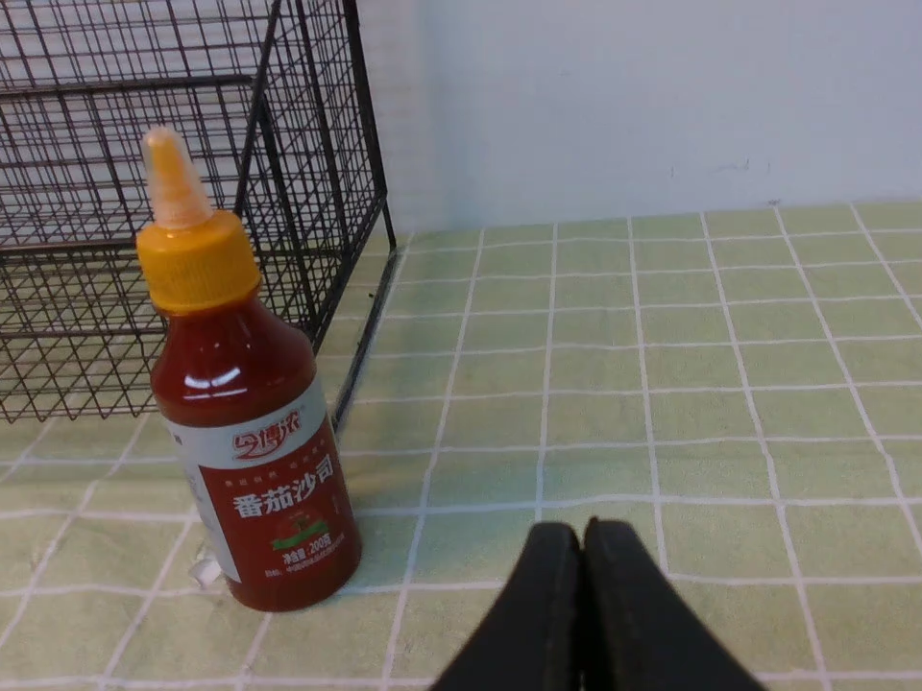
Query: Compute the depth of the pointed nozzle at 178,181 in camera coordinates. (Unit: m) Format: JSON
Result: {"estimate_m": 0.252}
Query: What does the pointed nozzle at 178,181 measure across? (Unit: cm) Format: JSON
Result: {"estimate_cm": 1.5}
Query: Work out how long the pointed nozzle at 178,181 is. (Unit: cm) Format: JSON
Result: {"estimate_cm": 2.9}
